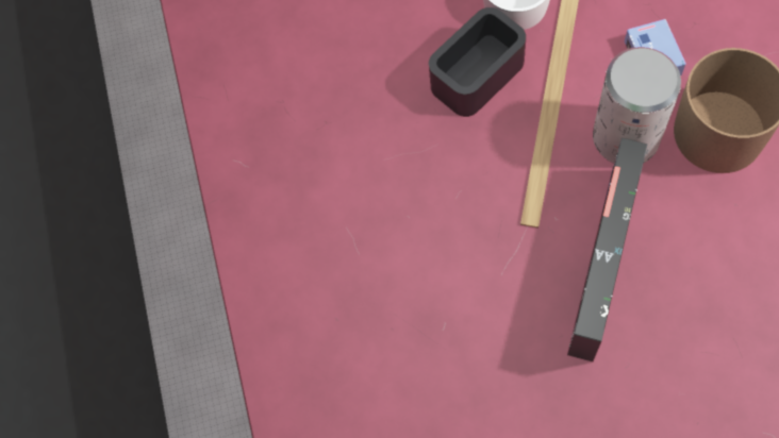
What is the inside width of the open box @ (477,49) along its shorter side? 4.4 centimeters.
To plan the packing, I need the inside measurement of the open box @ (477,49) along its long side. 8.1 centimeters.
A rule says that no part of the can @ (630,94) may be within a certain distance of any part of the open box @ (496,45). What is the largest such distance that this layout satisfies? 9.5 centimeters.
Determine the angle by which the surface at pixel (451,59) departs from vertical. 1 degree.
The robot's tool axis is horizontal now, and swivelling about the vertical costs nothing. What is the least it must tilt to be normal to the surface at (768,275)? 90 degrees.
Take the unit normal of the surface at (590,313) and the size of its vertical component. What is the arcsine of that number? 90 degrees.
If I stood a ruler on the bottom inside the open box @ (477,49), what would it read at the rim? 4.1 centimeters.
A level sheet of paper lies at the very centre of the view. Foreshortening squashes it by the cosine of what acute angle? 22 degrees.
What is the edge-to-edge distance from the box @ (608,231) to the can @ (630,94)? 0.5 centimeters.
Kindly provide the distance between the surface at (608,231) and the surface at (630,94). 12.1 centimeters.
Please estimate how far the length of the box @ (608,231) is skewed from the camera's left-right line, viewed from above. 73 degrees.
